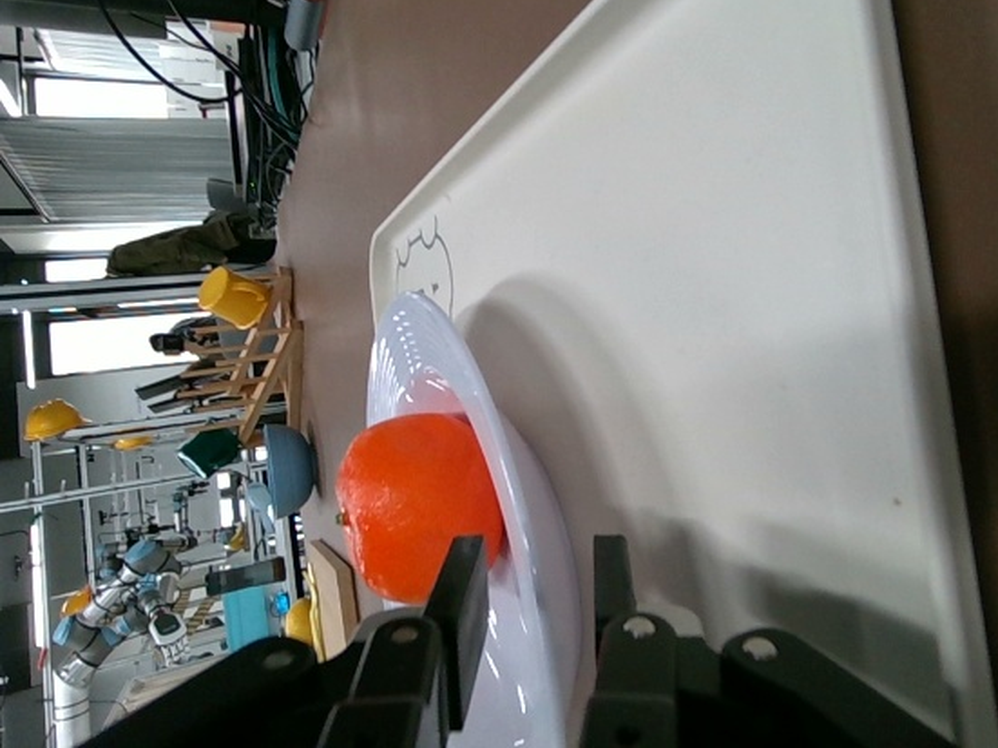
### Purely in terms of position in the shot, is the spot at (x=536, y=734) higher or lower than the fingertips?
lower

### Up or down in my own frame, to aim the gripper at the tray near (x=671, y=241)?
up

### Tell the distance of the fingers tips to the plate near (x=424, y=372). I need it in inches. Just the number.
5.1

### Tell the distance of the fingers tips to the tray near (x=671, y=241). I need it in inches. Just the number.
3.3

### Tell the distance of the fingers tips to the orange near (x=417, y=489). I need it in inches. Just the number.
3.3

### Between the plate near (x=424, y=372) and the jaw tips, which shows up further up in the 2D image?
the plate near (x=424, y=372)

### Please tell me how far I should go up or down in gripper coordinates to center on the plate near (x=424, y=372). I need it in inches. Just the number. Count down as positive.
-1.0

